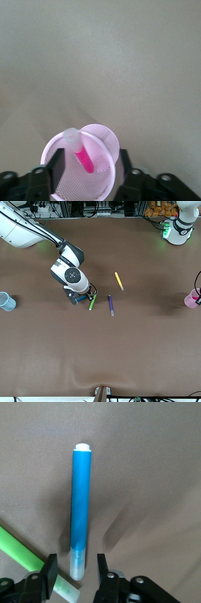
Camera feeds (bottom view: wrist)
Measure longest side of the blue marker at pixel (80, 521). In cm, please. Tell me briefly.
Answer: Somewhere around 13.4 centimeters.
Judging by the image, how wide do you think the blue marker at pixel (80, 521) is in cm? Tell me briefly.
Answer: Roughly 1.6 centimeters.
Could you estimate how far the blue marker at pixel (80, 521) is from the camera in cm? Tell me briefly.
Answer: Approximately 14.9 centimeters.
